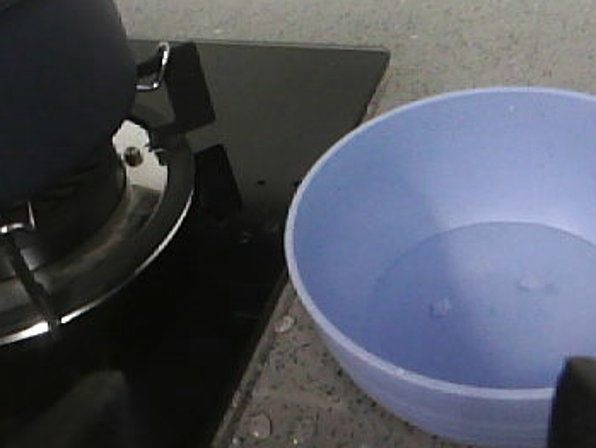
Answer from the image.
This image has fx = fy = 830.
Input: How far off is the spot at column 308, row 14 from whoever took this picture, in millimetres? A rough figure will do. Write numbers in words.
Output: five hundred forty-three millimetres
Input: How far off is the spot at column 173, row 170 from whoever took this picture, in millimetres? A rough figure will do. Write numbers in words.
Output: four hundred twenty-three millimetres
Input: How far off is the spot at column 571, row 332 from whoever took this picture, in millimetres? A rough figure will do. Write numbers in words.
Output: three hundred ten millimetres
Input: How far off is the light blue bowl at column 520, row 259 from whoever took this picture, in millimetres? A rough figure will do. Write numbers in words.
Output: three hundred thirty-nine millimetres
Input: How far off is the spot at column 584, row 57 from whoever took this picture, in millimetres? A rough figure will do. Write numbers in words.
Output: four hundred fifty-seven millimetres
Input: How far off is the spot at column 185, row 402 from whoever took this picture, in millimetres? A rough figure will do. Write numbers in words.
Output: three hundred twenty-nine millimetres
